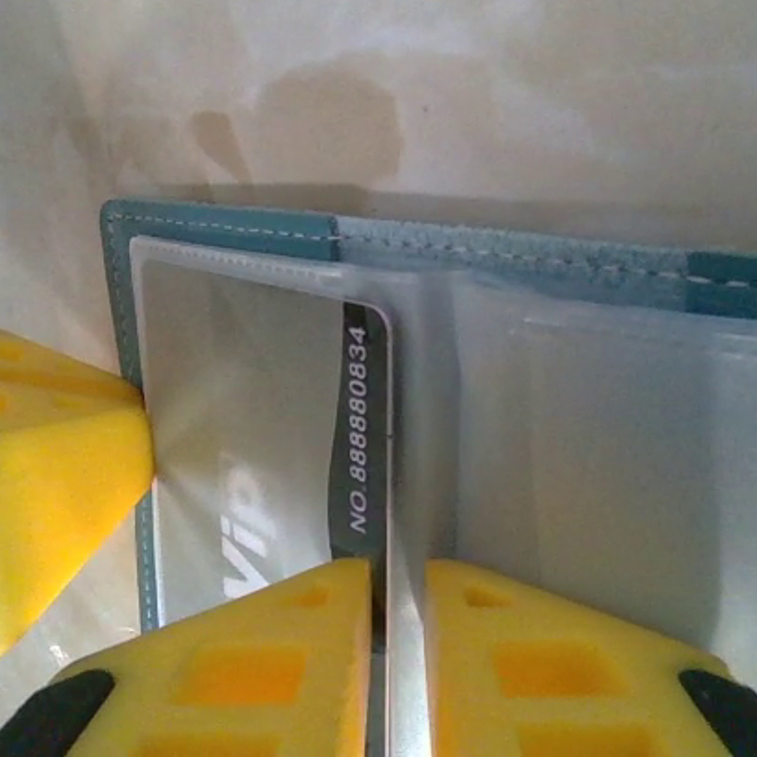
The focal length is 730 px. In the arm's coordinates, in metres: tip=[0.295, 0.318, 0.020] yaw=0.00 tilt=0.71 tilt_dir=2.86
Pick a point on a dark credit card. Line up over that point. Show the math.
Dark credit card: at (359, 424)
Where the gripper would land: (407, 589)
Offset right in the image ≈ -0.008 m
Offset up in the image ≈ 0.021 m
Image right, in the arm's axes = (cos(yaw), sin(yaw)) = (cos(0.00), sin(0.00)) = (1.000, 0.000)
Image up, in the arm's axes = (-sin(yaw), cos(yaw)) = (0.000, 1.000)
Move = offset right × image right + offset up × image up = -0.008 × (1.000, 0.000) + 0.021 × (0.000, 1.000) = (-0.008, 0.021) m
Goal = tip + move = (0.295, 0.318) + (-0.008, 0.021) = (0.287, 0.339) m
Length of the move = √((-0.008)² + 0.021²) = 0.022 m
Lined up before the move (within 0.02 m)? 0.022 ≥ 0.02, so no
